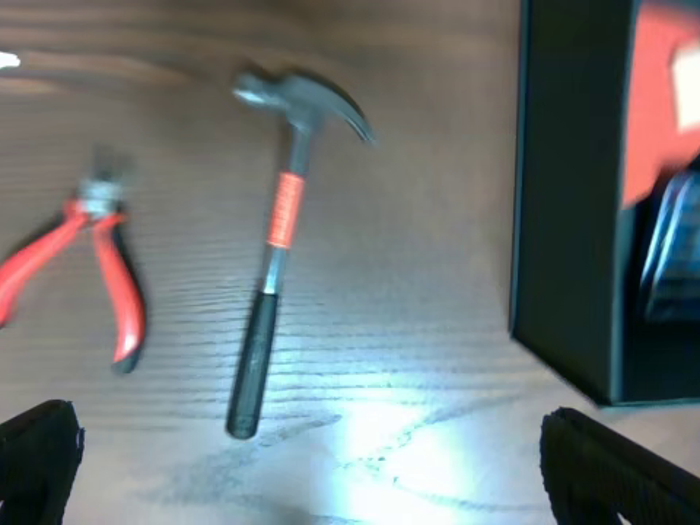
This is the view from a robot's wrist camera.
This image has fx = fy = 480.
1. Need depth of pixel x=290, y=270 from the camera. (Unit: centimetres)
Around 24.4 centimetres
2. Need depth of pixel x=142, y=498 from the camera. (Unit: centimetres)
Around 25.6 centimetres
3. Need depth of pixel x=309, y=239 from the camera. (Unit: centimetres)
Around 24.2 centimetres
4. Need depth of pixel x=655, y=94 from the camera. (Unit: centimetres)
Around 24.0 centimetres
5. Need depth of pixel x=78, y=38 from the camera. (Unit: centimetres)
Around 21.1 centimetres
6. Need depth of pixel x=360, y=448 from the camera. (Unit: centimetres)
Around 26.7 centimetres
